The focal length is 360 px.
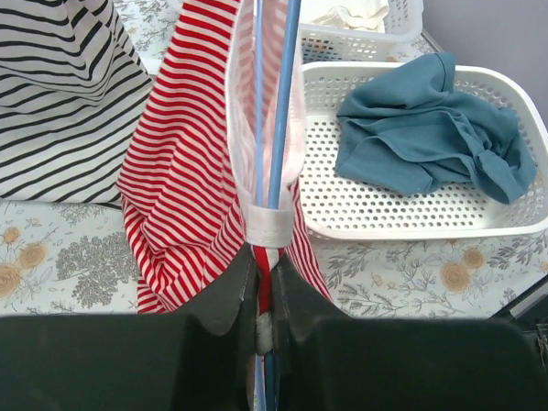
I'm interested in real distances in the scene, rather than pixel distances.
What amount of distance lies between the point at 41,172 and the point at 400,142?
1.530 ft

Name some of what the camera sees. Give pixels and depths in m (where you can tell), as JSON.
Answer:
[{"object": "light-blue hanger", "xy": [282, 105]}, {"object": "blue-teal garment", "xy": [431, 125], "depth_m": 0.495}]

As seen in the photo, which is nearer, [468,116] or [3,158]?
[3,158]

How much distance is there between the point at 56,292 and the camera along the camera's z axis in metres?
0.412

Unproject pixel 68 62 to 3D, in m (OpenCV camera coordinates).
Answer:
(-0.218, -0.151, 0.375)

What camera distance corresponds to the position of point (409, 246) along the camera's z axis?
0.484m

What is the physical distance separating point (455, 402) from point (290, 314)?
5.1 cm

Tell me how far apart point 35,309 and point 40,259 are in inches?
2.33

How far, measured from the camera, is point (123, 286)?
1.387ft

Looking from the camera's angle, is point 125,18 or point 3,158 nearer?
point 3,158

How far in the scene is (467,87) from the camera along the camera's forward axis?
511 mm

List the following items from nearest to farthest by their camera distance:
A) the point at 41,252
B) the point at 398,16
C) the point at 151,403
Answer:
the point at 151,403 → the point at 41,252 → the point at 398,16

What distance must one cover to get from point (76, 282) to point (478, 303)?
504 mm

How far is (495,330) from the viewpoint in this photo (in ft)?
0.107

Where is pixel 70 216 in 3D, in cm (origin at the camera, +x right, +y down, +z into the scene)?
(-25.8, 1.5, 44.6)

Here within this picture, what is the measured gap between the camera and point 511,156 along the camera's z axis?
48.3 centimetres

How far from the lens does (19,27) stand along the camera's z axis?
337 mm

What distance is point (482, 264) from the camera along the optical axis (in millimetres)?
486
